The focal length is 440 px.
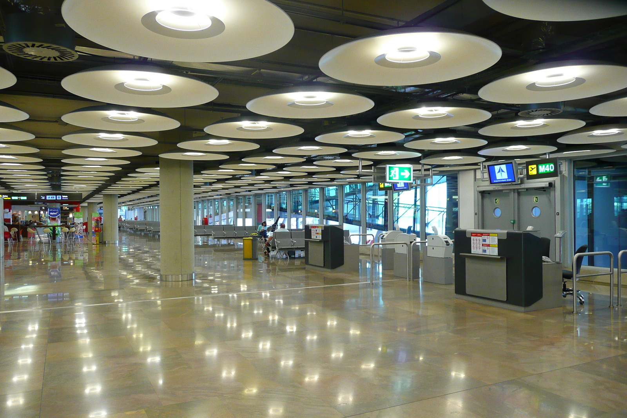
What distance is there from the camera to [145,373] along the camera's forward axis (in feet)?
15.6

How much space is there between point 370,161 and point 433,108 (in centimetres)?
936

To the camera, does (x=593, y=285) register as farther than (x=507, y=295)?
Yes

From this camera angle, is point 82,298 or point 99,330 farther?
point 82,298

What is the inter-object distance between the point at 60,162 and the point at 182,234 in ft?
23.8

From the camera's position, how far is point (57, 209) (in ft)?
146

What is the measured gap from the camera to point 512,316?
301 inches

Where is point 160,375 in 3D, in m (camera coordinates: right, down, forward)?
(-1.64, 1.78, 4.70)

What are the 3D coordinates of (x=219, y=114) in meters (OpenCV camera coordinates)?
(-2.24, -2.24, 10.46)

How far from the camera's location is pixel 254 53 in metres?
4.63

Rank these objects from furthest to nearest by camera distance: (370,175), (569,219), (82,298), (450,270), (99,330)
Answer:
1. (370,175)
2. (569,219)
3. (450,270)
4. (82,298)
5. (99,330)

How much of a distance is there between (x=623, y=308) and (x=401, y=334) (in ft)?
15.8

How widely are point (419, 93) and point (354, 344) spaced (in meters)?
4.99

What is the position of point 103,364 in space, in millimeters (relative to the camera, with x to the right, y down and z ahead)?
(-2428, 1801, 5066)

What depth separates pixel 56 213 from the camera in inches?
1714

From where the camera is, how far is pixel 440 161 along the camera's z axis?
14.8m

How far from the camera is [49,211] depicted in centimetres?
4350

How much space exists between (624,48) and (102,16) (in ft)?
21.9

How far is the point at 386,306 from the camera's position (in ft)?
28.0

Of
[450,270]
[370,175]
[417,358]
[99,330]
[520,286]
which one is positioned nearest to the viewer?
[417,358]

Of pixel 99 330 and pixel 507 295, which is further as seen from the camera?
pixel 507 295

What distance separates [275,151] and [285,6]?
688 cm

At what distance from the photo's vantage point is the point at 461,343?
5.92 m
